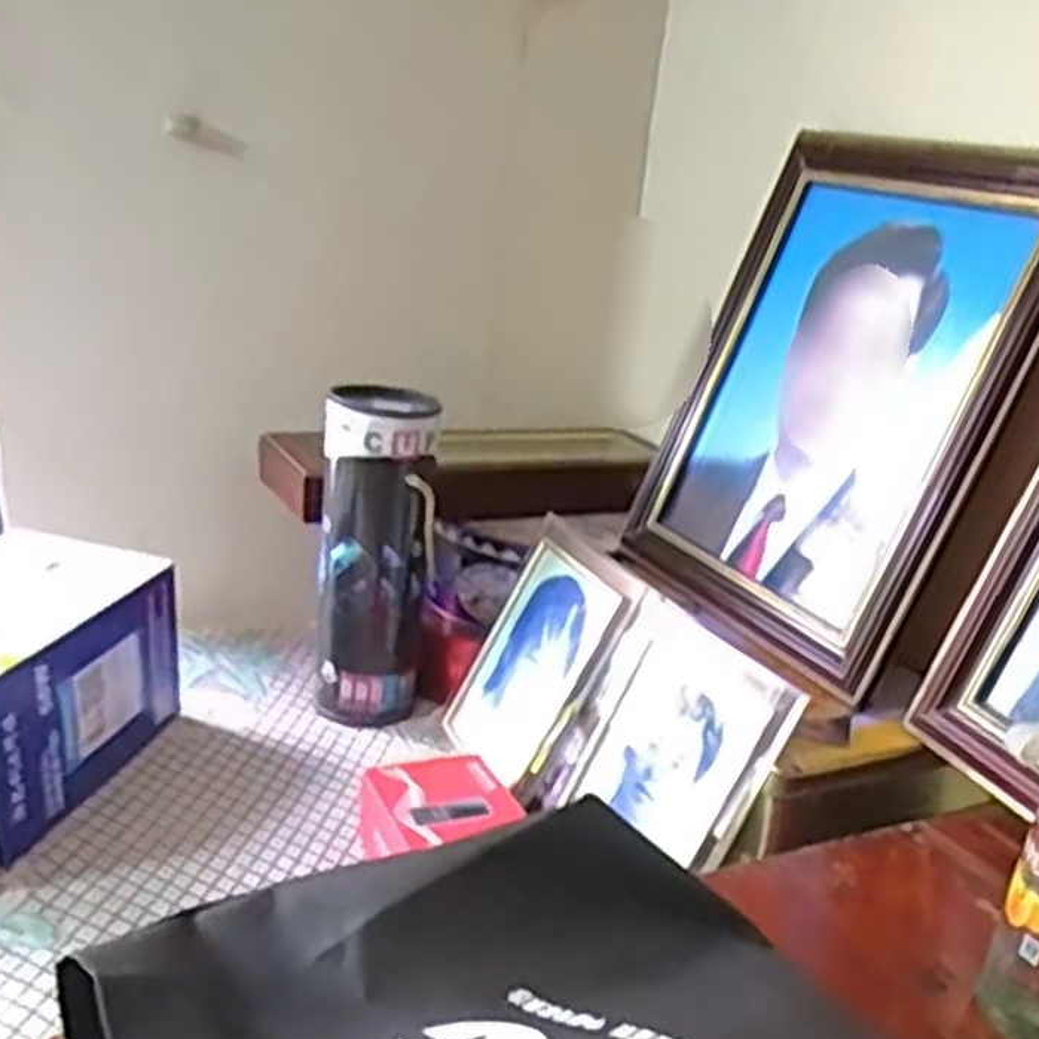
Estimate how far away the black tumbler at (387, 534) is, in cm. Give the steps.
Edges: (384, 386), (365, 726)
Physical size ≈ 28.5 cm
Apparent size = √((384 − 365)² + (726 − 386)²) = 341 px
Focal length ≈ 1130 px
Depth = focal length × physical size / apparent size = 1130 × 28.5 / 341 = 94.4 cm
